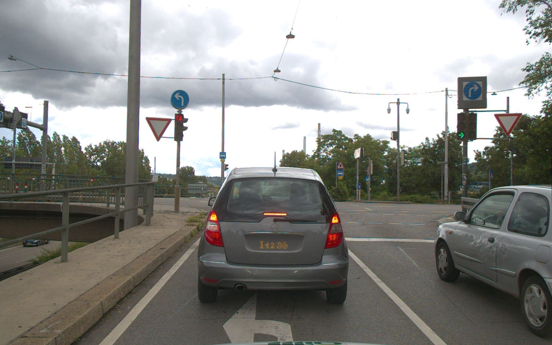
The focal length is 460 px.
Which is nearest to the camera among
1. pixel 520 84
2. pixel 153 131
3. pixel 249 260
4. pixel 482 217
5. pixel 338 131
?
pixel 249 260

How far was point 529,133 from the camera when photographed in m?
16.8

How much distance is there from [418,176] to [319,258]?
49549 mm

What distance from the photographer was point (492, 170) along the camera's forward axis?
43.3m

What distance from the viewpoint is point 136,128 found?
37.7 ft

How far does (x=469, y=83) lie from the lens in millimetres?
15441

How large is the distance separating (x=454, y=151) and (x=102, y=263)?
47947mm

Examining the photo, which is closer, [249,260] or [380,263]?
[249,260]

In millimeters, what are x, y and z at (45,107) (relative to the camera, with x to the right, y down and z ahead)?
(-20602, -5191, 40722)

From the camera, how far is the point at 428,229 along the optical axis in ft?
45.1

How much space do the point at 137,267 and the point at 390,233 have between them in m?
7.70

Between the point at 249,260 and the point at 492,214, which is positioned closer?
the point at 249,260

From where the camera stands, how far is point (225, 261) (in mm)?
4990

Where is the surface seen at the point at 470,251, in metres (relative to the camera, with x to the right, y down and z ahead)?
(2.48, 1.02, 6.05)

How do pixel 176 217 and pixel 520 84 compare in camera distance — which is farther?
pixel 520 84

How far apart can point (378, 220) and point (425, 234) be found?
3874 millimetres

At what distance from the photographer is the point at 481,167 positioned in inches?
2008

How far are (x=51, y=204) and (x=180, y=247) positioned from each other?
971cm

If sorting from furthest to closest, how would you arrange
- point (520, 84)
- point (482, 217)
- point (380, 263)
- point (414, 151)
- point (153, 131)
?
point (414, 151)
point (520, 84)
point (153, 131)
point (380, 263)
point (482, 217)

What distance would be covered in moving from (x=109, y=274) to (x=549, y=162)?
13.9 m

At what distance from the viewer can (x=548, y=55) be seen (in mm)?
19496

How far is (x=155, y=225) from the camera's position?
11738 mm

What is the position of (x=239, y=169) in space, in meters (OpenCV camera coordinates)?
(-0.48, 0.00, 5.50)
